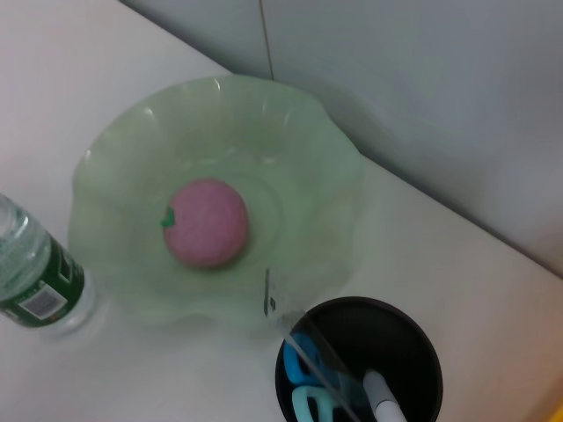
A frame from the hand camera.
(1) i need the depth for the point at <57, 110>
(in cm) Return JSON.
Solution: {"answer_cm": 51}
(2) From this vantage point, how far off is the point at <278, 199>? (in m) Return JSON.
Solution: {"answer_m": 0.44}
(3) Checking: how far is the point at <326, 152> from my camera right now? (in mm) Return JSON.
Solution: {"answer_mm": 410}
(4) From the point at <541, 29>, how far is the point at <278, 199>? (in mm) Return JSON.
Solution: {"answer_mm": 230}
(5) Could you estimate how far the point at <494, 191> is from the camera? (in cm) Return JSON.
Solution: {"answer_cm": 38}
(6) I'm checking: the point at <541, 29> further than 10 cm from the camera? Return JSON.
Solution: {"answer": true}
